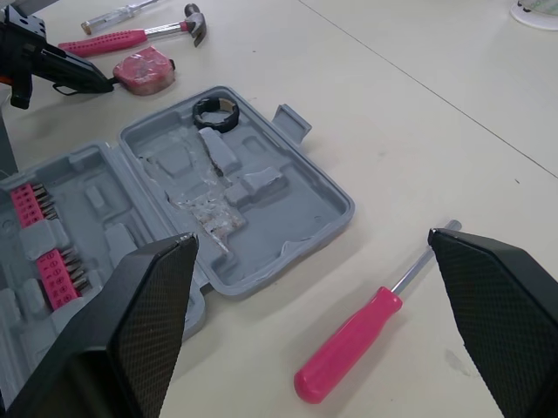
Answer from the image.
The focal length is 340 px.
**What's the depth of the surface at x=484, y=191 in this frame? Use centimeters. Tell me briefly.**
Looks like 28.6 cm.

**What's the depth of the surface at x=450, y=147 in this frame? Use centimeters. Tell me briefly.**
Looks like 31.7 cm.

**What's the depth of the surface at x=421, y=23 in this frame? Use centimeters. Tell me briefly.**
Looks like 44.9 cm.

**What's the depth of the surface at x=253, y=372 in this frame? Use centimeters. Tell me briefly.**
Looks like 20.8 cm.

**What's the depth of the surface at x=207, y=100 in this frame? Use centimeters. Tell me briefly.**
Looks like 33.3 cm.

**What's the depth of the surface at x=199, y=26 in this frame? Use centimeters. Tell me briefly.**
Looks like 42.2 cm.

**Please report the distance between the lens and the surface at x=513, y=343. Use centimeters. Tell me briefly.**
6.7 cm or so.

